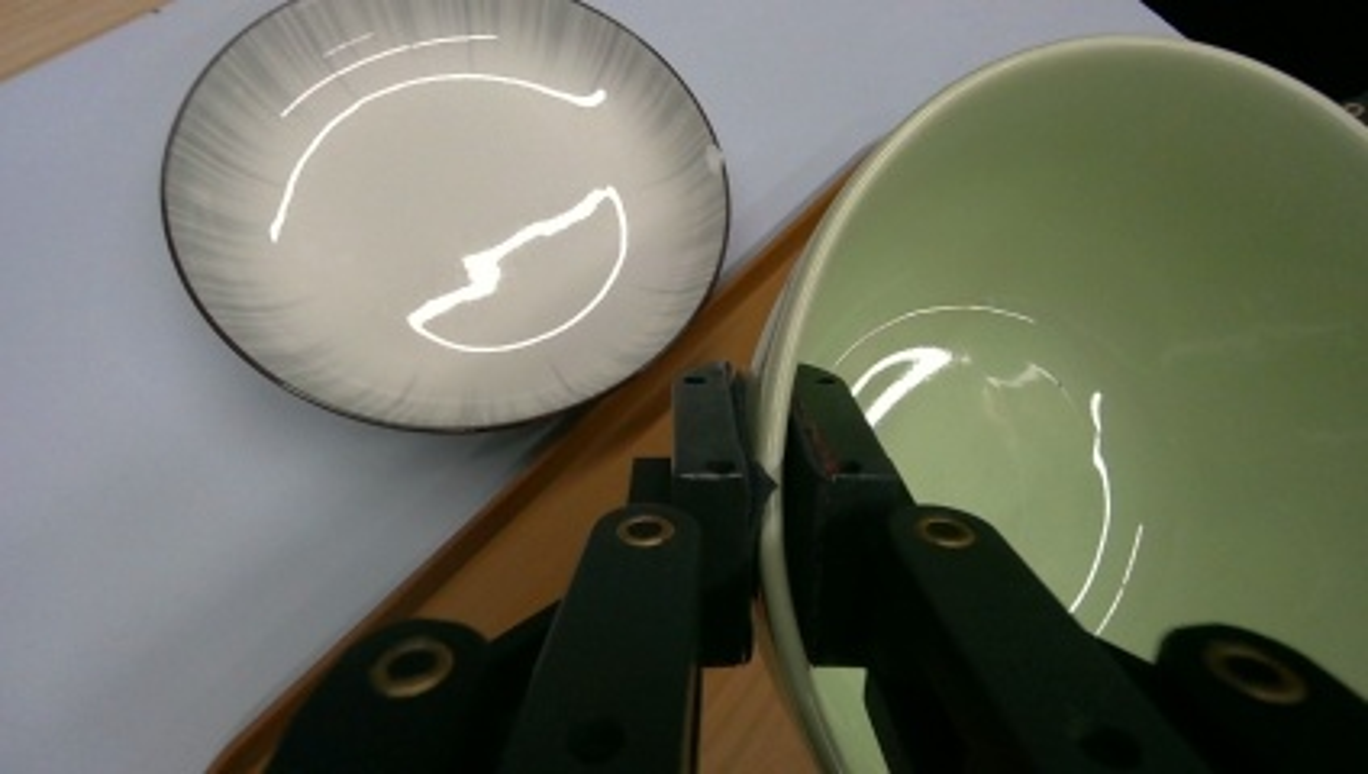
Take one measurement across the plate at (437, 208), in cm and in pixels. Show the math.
Real size ≈ 18.0 cm
Opposite edges: (162, 214), (727, 214)
Size in the image = 727 - 162 = 565 px
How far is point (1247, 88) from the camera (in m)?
0.101
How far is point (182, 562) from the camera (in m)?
0.208
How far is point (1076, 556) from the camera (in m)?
0.163
